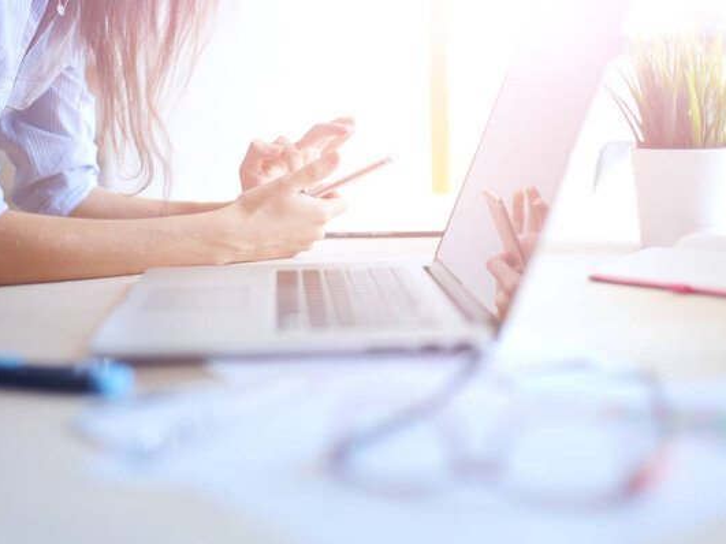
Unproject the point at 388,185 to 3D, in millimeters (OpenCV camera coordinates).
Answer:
(63, -211, 1716)

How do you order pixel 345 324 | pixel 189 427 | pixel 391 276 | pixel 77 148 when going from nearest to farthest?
pixel 189 427 → pixel 345 324 → pixel 391 276 → pixel 77 148

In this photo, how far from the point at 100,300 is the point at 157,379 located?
0.90 ft

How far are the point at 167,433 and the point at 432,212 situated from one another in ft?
2.87

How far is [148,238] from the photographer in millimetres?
759

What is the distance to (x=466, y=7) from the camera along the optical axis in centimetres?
164

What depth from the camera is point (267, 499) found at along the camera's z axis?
28 centimetres

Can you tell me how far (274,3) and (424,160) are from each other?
1.64 ft

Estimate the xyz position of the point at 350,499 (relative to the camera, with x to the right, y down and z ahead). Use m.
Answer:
(0.00, 0.09, 0.28)

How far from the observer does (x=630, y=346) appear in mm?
469

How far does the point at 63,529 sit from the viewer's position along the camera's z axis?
0.90 ft

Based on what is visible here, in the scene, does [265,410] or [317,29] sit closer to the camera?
[265,410]

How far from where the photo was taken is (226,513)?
0.91 ft

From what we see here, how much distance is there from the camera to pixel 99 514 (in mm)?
281

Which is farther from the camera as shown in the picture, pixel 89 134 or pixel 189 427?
pixel 89 134

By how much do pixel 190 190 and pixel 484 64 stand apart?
76 cm

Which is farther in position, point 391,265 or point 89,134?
point 89,134

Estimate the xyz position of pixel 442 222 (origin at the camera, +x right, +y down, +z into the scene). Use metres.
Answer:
(0.12, -0.08, 1.07)

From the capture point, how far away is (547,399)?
36 cm

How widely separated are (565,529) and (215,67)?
5.14 feet

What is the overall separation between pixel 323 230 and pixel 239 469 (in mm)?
545

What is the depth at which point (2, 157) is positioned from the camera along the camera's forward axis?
1.47m

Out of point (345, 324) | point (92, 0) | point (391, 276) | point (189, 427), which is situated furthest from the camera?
point (92, 0)
